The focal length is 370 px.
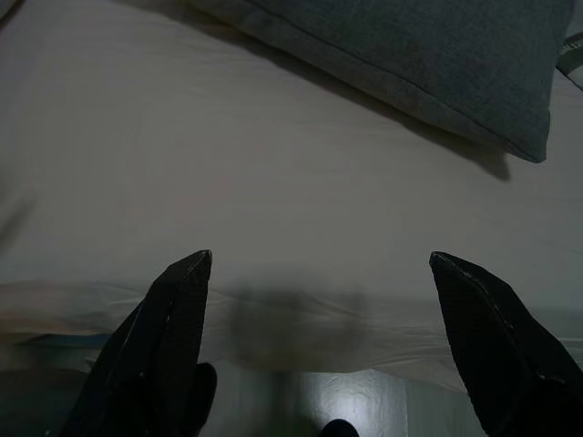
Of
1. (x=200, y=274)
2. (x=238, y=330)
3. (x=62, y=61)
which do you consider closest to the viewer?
(x=200, y=274)

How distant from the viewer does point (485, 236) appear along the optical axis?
299 mm

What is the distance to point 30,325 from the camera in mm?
322

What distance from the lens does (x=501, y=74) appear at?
0.259 meters

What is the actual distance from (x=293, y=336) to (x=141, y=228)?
0.156 metres

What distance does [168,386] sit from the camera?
0.245 ft

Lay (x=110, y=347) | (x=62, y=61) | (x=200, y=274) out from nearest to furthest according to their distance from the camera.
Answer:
(x=110, y=347)
(x=200, y=274)
(x=62, y=61)

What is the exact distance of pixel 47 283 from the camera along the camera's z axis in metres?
0.284

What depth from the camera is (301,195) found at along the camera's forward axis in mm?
309

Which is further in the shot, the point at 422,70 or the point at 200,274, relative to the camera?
the point at 422,70

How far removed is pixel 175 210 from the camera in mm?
304

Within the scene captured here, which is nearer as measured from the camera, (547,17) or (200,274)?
(200,274)

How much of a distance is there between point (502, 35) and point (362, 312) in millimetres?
230

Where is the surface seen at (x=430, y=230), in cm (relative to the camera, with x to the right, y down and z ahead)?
(11.5, 1.3, 29.7)

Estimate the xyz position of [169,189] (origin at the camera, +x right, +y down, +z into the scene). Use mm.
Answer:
(-102, -21, 313)

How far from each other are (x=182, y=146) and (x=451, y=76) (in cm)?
23.1

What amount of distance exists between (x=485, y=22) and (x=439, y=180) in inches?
4.82

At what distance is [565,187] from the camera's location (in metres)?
0.323

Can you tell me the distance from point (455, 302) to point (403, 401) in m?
0.693

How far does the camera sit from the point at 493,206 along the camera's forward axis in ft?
1.016

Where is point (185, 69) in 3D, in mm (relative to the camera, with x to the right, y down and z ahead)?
(-108, -151, 379)

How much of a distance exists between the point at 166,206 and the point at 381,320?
202mm

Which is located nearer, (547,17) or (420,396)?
(547,17)
